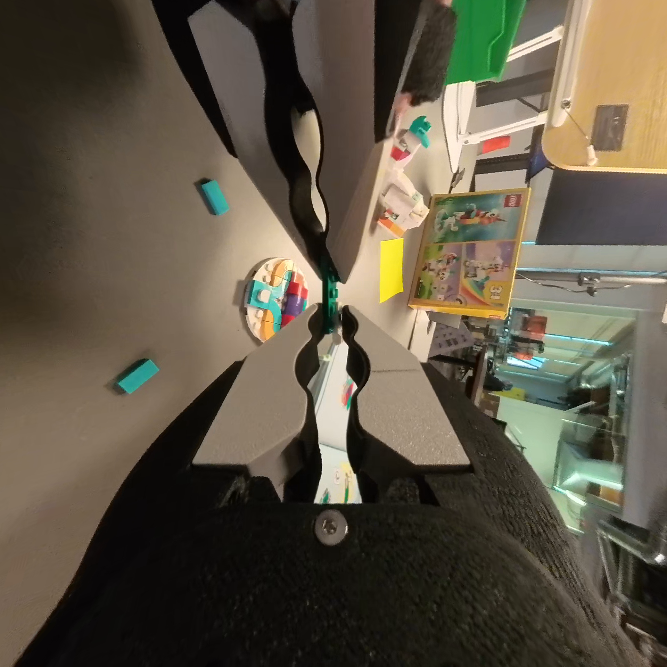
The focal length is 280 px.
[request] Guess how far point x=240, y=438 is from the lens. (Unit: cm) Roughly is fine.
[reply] About 7cm
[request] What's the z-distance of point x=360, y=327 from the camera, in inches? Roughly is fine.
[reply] About 4in
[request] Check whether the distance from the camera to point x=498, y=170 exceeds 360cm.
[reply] Nope
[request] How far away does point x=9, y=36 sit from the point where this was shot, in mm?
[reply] About 87mm
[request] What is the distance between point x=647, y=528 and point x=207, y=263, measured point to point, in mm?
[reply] About 5514mm
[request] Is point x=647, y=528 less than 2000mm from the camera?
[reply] Nope
